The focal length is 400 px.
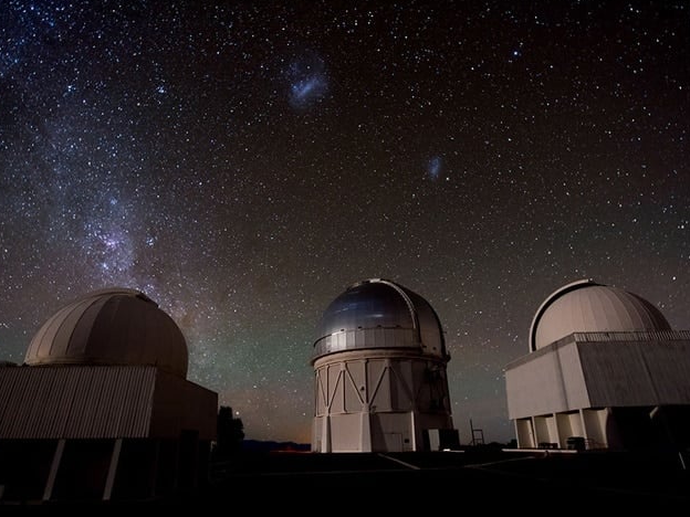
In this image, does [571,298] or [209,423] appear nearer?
[209,423]

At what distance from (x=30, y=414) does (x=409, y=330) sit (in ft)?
75.3

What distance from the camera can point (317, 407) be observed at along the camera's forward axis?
3066 cm

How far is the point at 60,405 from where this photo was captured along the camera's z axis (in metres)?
11.8

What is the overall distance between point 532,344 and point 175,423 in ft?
78.7

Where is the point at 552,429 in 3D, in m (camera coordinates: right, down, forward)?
(11.83, 9.77, 22.27)

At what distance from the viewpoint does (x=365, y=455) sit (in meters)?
22.3

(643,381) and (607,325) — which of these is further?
(607,325)

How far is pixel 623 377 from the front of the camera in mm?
18837

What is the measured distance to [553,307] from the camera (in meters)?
26.6

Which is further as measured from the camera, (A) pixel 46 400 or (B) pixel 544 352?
(B) pixel 544 352

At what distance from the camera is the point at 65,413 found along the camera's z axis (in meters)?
11.6

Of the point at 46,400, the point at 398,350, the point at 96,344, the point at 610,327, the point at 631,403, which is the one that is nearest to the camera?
the point at 46,400

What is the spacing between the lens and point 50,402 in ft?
38.8

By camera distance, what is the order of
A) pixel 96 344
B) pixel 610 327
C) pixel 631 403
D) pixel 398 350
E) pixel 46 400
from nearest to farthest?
pixel 46 400
pixel 96 344
pixel 631 403
pixel 610 327
pixel 398 350

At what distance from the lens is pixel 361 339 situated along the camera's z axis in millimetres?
29548

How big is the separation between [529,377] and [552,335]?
137 inches

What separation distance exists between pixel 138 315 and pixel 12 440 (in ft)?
18.3

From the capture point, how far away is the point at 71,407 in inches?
461

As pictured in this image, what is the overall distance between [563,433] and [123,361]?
72.1ft

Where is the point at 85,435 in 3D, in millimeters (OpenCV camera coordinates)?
(-7520, 5158, 11313)

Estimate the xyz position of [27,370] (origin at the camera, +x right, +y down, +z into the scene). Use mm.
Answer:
(-9909, 3511, 12233)

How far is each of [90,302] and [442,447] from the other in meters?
23.1
